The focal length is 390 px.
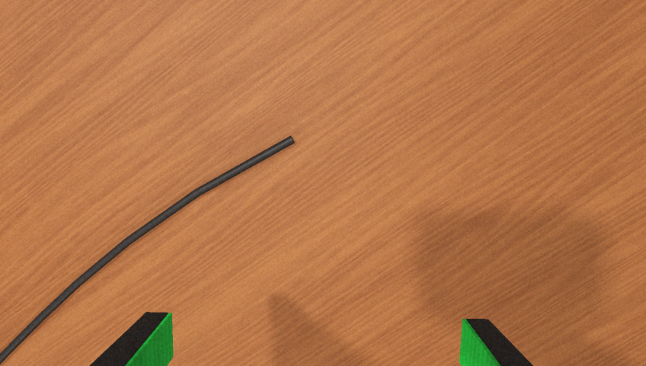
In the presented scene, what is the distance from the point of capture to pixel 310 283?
179mm

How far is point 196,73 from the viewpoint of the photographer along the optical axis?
0.529 feet

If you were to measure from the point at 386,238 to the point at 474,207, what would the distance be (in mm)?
41

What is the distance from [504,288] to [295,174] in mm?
108

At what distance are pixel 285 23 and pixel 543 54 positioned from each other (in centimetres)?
10.5

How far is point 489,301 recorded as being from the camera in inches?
7.09

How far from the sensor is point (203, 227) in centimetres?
17.4

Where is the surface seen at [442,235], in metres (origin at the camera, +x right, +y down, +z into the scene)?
(0.053, 0.023, 0.174)

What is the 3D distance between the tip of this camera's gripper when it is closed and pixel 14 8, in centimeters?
17.2

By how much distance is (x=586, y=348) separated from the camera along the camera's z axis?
0.185 metres

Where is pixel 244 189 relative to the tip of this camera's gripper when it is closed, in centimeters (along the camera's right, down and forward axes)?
(-3.2, -4.1, 5.9)

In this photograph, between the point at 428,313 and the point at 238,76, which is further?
the point at 428,313

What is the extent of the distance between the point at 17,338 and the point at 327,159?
0.164 m

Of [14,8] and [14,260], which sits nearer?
[14,8]

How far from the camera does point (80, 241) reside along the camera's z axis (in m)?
0.175

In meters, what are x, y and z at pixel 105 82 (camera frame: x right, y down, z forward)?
(-0.089, -0.041, 0.162)

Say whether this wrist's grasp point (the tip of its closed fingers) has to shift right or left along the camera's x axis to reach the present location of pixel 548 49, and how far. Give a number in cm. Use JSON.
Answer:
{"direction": "right", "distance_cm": 9.3}

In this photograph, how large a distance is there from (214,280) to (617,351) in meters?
0.191

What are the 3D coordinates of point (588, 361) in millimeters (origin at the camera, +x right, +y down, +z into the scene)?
(125, 84, 186)

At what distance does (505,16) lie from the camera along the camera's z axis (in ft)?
0.514

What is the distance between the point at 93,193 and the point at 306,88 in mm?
103

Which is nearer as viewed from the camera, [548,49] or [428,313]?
[548,49]

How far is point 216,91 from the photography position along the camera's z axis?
162mm

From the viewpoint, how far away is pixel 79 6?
6.15 inches
